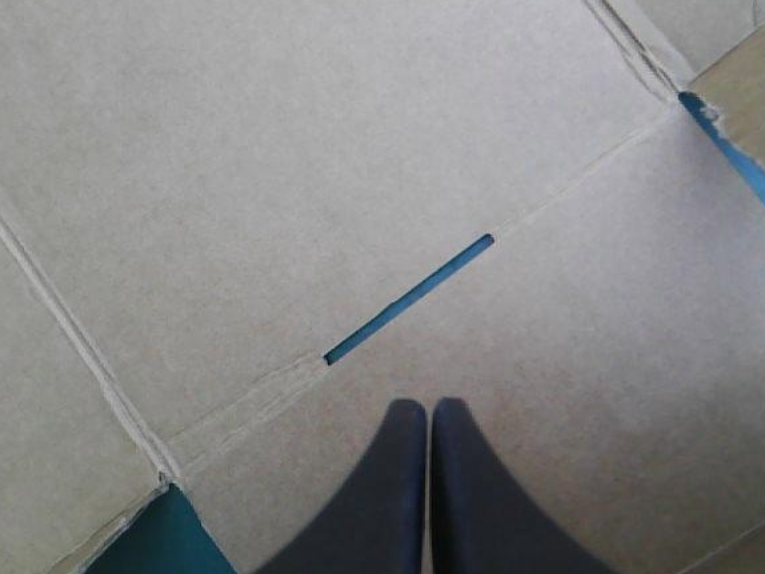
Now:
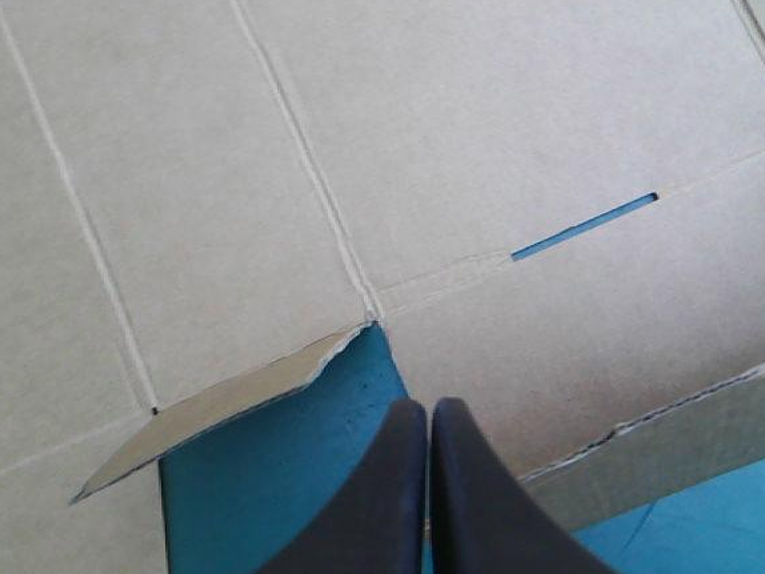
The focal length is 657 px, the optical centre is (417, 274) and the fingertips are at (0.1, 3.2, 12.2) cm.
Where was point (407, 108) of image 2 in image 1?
[149, 187]
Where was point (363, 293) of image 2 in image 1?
[147, 449]
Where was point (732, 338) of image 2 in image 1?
[633, 414]
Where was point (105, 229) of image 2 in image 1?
out of view
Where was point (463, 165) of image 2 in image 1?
[237, 249]
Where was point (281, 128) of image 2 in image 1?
out of view
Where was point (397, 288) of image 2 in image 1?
[189, 433]
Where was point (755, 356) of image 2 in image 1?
[668, 434]
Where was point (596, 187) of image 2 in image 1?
[413, 241]
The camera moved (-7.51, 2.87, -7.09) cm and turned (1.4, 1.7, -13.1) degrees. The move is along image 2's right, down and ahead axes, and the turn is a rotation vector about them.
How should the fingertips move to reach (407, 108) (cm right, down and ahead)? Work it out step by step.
Match in image 1: (149, 187)
Lens distortion: small
Corrected for the turn = (149, 187) rotated by (-1.4, -1.7, 13.1) degrees = (153, 141)
Parallax in x = 153 - 407 = -254 px
Pixels from centre = 153 - 417 = -264 px
Depth = (focal length * move right - pixels from centre * move ahead) / parallax = (657 * (-7.51) - (-264) * (-7.09)) / (-254) = (-4934.07 - 1871.76) / (-254) = -6805.83 / (-254) = 26.8 cm
Right of the camera = (x - centre x) * depth / focal length = (407 - 417) * 26.8 / 657 = -0.4 cm
Down from the camera = (y - centre y) * depth / focal length = (108 - 274) * 26.8 / 657 = -6.8 cm
From the fingertips = (right, down, depth) - fingertips = (-0.4, -6.8, 26.8) - (0.1, 3.2, 12.2) = (-0.5, -10.0, 14.6) cm
Is that point where the fingertips would close? no
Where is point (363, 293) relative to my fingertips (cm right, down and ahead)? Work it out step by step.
Match in image 1: (147, 449)
Lens distortion: small
Corrected for the turn = (147, 449) rotated by (-1.4, -1.7, 13.1) degrees = (87, 399)
Parallax in x = 87 - 363 = -276 px
Pixels from centre = 87 - 417 = -330 px
Depth = (focal length * move right - pixels from centre * move ahead) / parallax = (657 * (-7.51) - (-330) * (-7.09)) / (-276) = (-4934.07 - 2339.7) / (-276) = -7273.77 / (-276) = 26.4 cm
Right of the camera = (x - centre x) * depth / focal length = (363 - 417) * 26.4 / 657 = -2.2 cm
Down from the camera = (y - centre y) * depth / focal length = (293 - 274) * 26.4 / 657 = 0.8 cm
From the fingertips = (right, down, depth) - fingertips = (-2.2, 0.8, 26.4) - (0.1, 3.2, 12.2) = (-2.3, -2.4, 14.2) cm
Is that point where the fingertips would close? no
